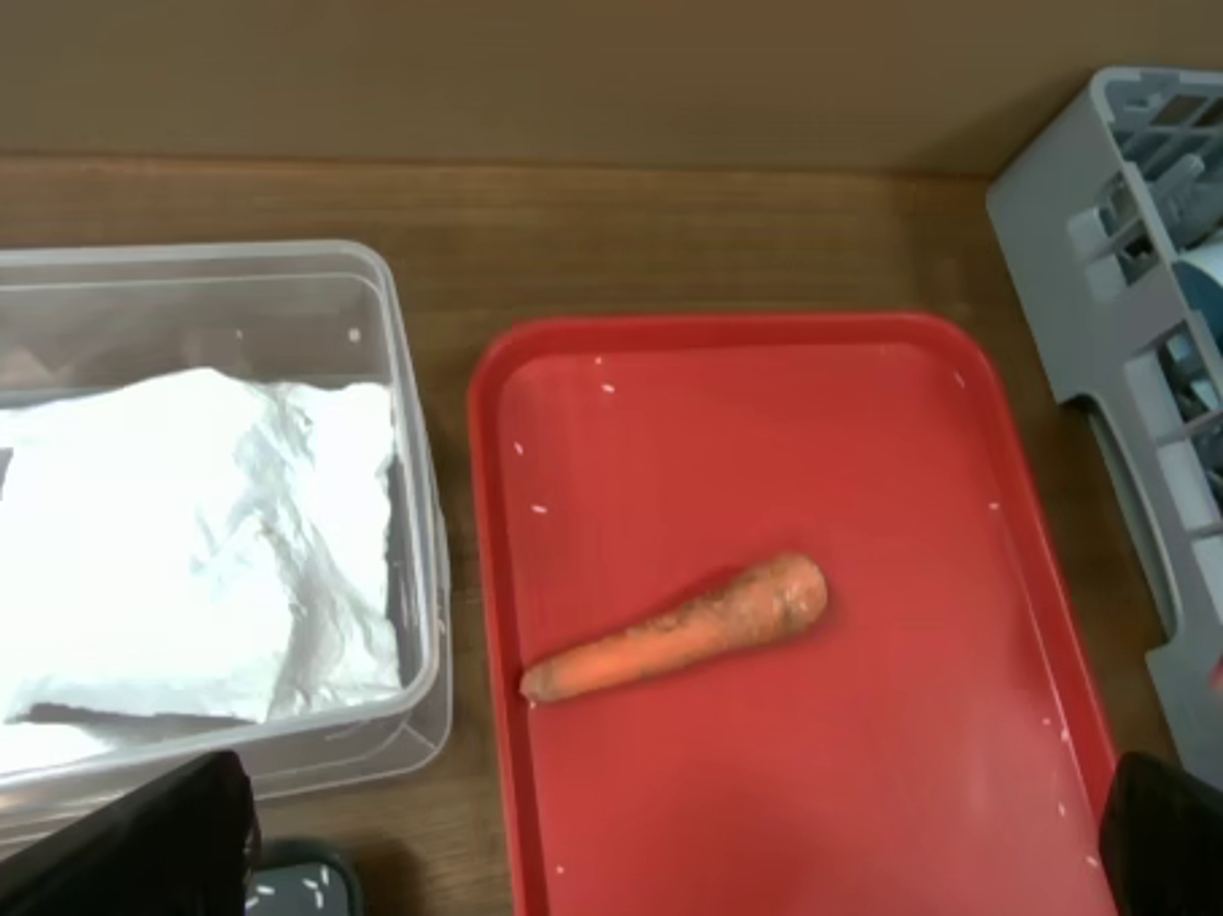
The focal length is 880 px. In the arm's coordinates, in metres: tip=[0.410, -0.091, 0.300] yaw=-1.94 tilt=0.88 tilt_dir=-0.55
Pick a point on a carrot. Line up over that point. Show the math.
Carrot: at (766, 607)
Going straight down, the gripper lands at: (530, 843)
Gap right in the image ≈ 0.098 m
Gap up in the image ≈ 0.100 m
Image right, in the arm's axes = (cos(yaw), sin(yaw)) = (cos(-1.94), sin(-1.94)) = (-0.361, -0.933)
Image up, in the arm's axes = (-sin(yaw), cos(yaw)) = (0.933, -0.361)
Move = gap right × image right + gap up × image up = 0.098 × (-0.361, -0.933) + 0.100 × (0.933, -0.361) = (0.058, -0.128) m
New position = tip + move = (0.410, -0.091) + (0.058, -0.128) = (0.468, -0.219) m
Length of the move = √(0.058² + (-0.128)²) = 0.141 m
Lined up before the move (within 0.02 m)? 0.141 ≥ 0.02, so no
